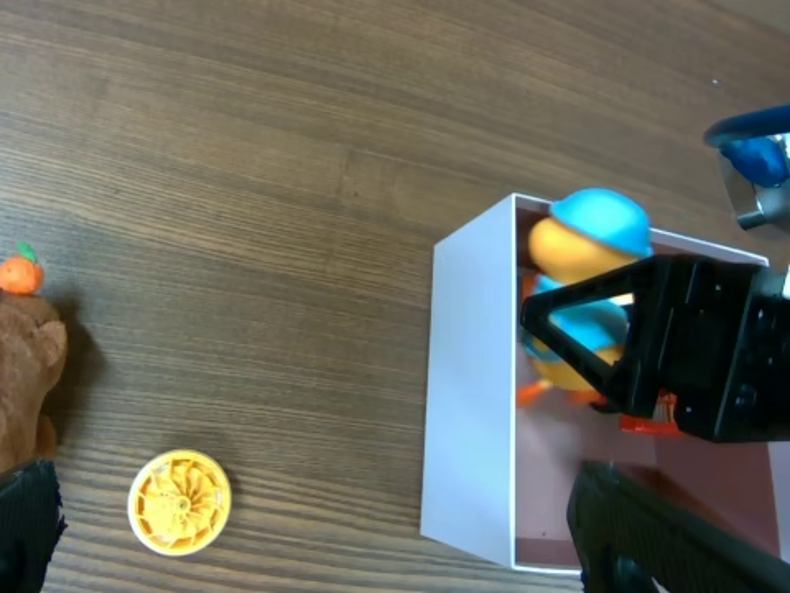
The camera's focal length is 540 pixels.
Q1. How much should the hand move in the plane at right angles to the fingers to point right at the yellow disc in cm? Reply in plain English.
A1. Aligning the claw with the yellow disc in the tool frame takes 7.0 cm to the left and 14.1 cm down.

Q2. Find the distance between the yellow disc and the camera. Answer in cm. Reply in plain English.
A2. The camera sees the yellow disc at a depth of 27.0 cm.

